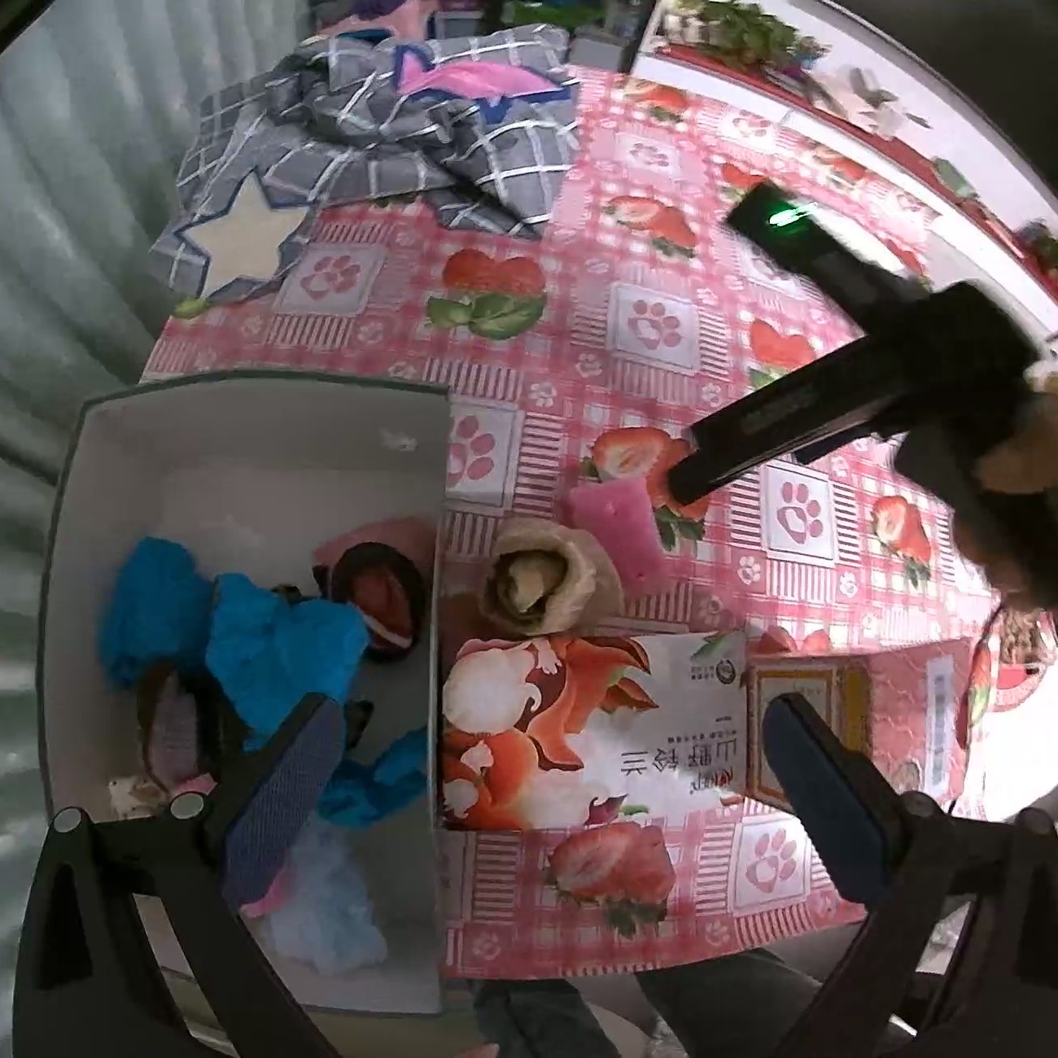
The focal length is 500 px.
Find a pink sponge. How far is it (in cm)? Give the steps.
Position in the image: (612, 512)
Edges: (603, 483), (631, 595)
Apparent size = sqrt((631 - 603)^2 + (595 - 483)^2) = 115 px
Real size ≈ 6.9 cm
Depth = focal length * real size / apparent size = 500 * 6.9 / 115 = 30.0 cm
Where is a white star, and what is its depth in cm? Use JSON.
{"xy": [241, 240], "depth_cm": 27.1}
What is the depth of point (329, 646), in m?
0.177
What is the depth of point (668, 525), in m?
0.312
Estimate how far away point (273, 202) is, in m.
0.265
